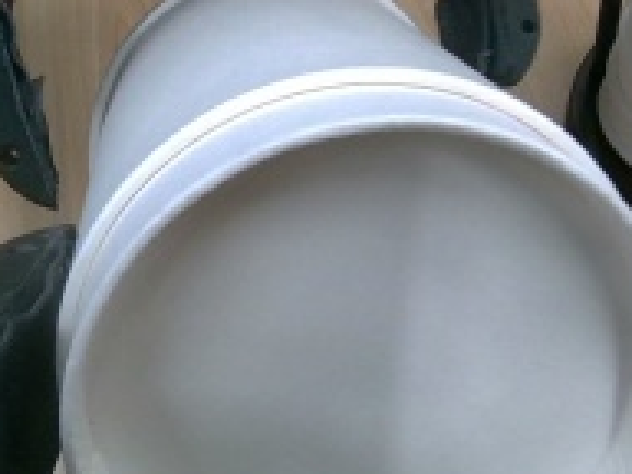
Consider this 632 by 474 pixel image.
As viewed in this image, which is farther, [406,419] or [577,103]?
[577,103]

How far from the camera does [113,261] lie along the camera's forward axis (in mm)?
65

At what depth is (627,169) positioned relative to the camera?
9.35 inches

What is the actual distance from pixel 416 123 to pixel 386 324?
2.0 centimetres

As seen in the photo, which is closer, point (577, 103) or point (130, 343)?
point (130, 343)

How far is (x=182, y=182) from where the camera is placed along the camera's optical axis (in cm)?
6.3

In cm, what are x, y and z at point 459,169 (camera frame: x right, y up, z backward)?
(1.3, 0.6, -6.6)

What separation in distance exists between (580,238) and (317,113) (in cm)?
2.8

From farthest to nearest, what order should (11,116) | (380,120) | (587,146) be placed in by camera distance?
1. (587,146)
2. (11,116)
3. (380,120)

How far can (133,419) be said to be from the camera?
0.071 metres

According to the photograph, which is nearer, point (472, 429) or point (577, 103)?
point (472, 429)

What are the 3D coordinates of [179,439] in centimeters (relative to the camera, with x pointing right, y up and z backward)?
(-1.4, -2.1, -7.2)

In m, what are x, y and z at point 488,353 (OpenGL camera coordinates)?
(0.017, -0.012, -0.073)

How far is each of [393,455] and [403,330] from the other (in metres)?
0.014

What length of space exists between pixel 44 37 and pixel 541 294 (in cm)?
31.3

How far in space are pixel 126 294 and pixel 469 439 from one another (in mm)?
39

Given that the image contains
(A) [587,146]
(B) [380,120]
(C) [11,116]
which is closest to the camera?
(B) [380,120]

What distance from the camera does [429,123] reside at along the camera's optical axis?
6.2 centimetres

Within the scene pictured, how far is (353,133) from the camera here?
0.203 ft

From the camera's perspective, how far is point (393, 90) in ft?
0.213

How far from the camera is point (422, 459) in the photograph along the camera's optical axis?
3.00 inches

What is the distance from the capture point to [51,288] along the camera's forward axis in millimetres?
77
